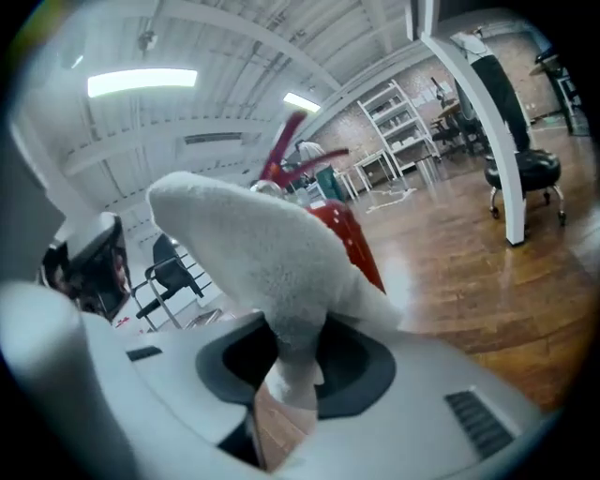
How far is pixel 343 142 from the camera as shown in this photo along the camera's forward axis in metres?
3.554

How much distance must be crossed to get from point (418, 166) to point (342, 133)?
3080 mm

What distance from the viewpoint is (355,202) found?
269.5 cm

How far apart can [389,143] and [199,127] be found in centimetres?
430.7

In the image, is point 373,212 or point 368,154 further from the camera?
point 368,154

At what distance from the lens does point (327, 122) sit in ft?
11.453

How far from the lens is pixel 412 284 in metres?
0.423

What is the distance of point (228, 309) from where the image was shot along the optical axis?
120.6 centimetres

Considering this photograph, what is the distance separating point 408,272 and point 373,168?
3956 millimetres

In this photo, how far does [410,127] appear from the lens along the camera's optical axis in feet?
7.705

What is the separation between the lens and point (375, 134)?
116.40 inches

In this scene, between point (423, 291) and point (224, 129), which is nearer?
point (423, 291)

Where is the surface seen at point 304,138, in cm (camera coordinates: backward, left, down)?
(-407.1, -16.1, -327.1)

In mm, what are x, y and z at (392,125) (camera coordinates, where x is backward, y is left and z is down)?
(-2312, -2073, -2522)

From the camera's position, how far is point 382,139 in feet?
8.362

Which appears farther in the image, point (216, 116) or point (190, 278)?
point (216, 116)

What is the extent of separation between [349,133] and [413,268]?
4294mm
